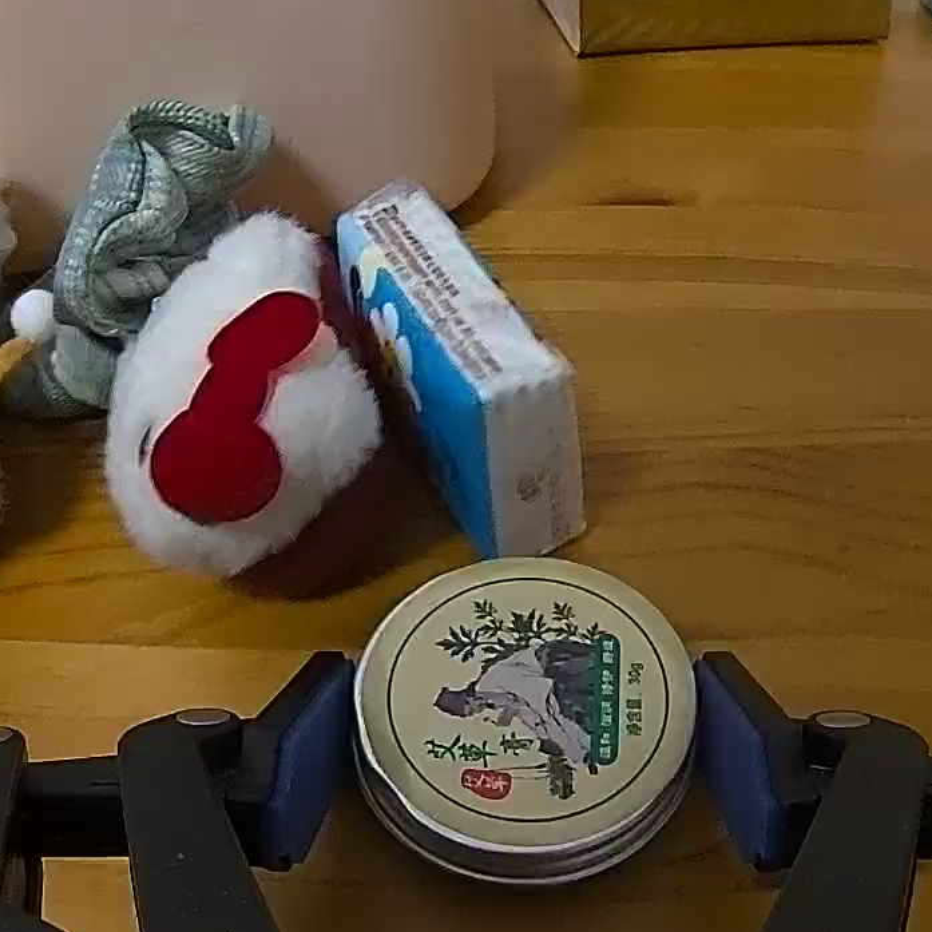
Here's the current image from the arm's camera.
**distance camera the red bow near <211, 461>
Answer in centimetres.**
14.8 cm.

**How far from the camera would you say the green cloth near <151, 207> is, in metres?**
0.179 m.

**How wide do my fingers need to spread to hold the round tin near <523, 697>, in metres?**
0.043 m.

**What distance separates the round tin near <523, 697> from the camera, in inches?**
5.0 in.

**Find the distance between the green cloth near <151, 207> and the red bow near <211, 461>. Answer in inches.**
2.4 in.

